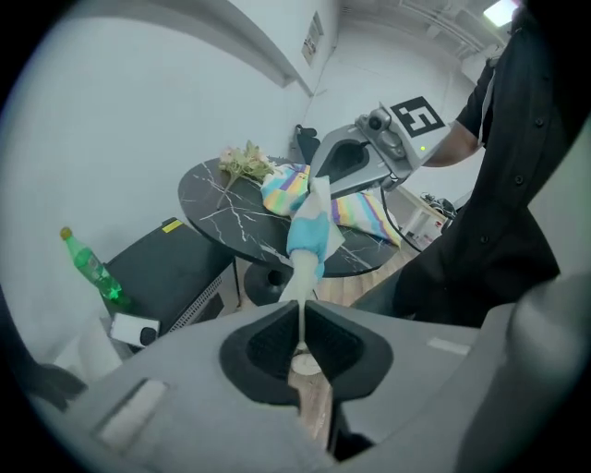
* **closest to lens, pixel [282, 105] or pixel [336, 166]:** Pixel [336, 166].
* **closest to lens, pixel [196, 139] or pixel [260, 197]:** Pixel [260, 197].
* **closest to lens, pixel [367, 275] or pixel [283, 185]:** Pixel [283, 185].
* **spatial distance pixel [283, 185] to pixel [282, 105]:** 1379 mm.
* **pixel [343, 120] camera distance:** 1628 mm.
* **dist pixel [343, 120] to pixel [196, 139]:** 1913 mm.
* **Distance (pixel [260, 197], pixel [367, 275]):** 1325 mm.
